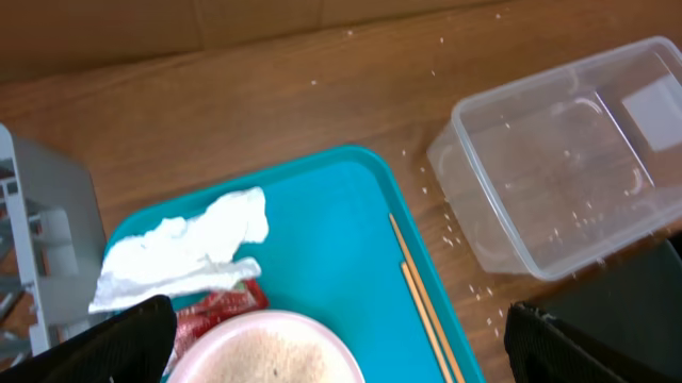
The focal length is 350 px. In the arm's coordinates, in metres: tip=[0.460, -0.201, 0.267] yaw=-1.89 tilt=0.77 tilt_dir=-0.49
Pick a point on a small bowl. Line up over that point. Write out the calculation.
Small bowl: at (278, 320)
Spot straight below the gripper: (294, 302)
Gap right in the image: about -0.014 m
Gap up in the image: about -0.017 m
Image right, in the arm's axes = (cos(yaw), sin(yaw)) = (cos(-1.89), sin(-1.89)) = (-0.314, -0.949)
Image up, in the arm's axes = (-sin(yaw), cos(yaw)) = (0.949, -0.314)
Move = gap right * image right + gap up * image up = -0.014 * (-0.314, -0.949) + (-0.017) * (0.949, -0.314) = (-0.012, 0.019) m
New position = tip + move = (0.460, -0.201) + (-0.012, 0.019) = (0.448, -0.182) m
Distance to move = sqrt((-0.012)^2 + 0.019^2) = 0.022 m
Lined up before the move (within 0.02 m)? 0.022 >= 0.02, so no
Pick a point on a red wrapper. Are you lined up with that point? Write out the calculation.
Red wrapper: at (224, 304)
Spot straight below the gripper: (294, 302)
Gap right in the image: about -0.065 m
Gap up in the image: about -0.004 m
Image right, in the arm's axes = (cos(yaw), sin(yaw)) = (cos(-1.89), sin(-1.89)) = (-0.314, -0.949)
Image up, in the arm's axes = (-sin(yaw), cos(yaw)) = (0.949, -0.314)
Move = gap right * image right + gap up * image up = -0.065 * (-0.314, -0.949) + (-0.004) * (0.949, -0.314) = (0.017, 0.063) m
New position = tip + move = (0.460, -0.201) + (0.017, 0.063) = (0.477, -0.138) m
Distance to move = sqrt(0.017^2 + 0.063^2) = 0.065 m
Lined up (within 0.02 m)? 0.065 >= 0.02, so no
